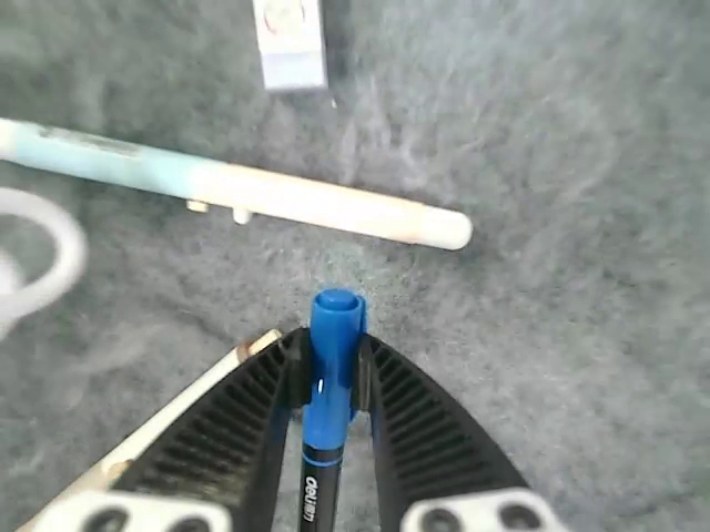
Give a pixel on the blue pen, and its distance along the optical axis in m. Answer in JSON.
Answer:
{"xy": [335, 316], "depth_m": 0.119}

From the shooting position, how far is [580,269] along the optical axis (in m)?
0.16

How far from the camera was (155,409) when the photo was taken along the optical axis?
0.573 feet

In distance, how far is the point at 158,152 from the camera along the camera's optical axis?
146mm

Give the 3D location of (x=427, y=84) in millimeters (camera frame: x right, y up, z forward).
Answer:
(18, 53, 145)

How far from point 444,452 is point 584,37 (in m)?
0.12

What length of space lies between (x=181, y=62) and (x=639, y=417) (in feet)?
0.61

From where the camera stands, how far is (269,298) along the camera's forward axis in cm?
16.4

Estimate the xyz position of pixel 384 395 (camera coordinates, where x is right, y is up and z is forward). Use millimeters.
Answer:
(4, -28, 110)

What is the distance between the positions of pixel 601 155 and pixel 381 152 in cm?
6.6

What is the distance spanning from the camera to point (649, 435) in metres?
0.18

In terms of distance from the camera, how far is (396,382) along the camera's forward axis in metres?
0.11

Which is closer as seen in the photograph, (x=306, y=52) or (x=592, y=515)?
(x=306, y=52)

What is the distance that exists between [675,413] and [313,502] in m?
0.13

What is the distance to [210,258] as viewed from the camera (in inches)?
6.32

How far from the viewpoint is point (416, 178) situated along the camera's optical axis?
0.15m

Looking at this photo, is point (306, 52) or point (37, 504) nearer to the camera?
point (306, 52)
